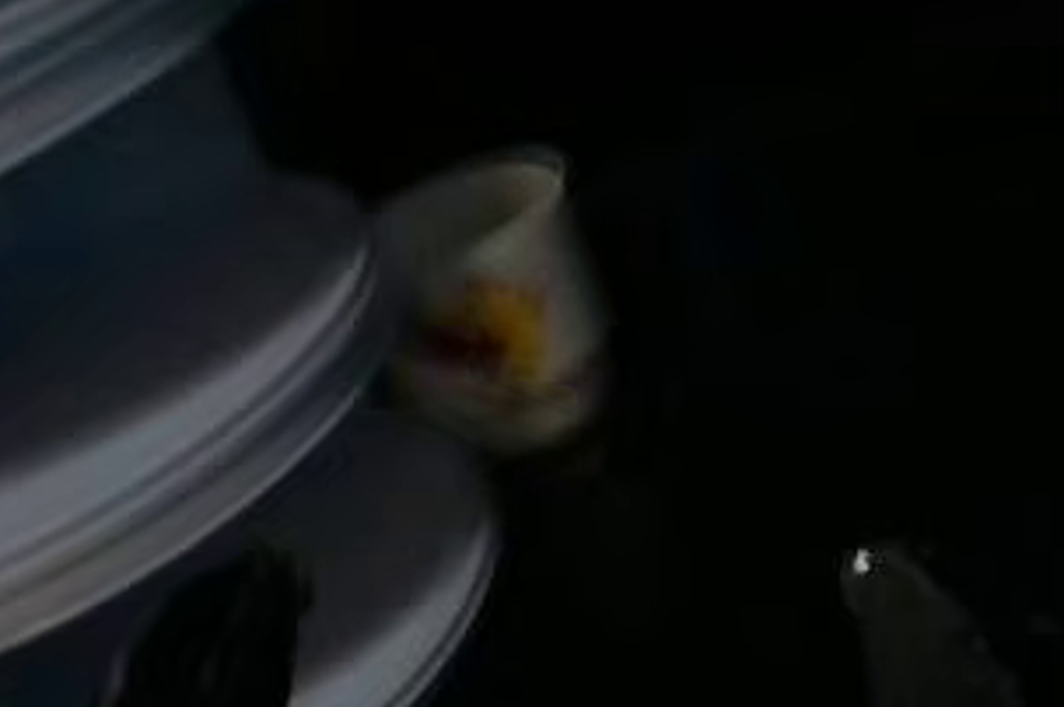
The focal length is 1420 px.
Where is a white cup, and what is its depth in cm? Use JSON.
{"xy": [502, 358], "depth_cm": 49.3}
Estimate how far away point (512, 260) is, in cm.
48.2
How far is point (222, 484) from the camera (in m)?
0.365
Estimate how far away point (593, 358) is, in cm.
51.0
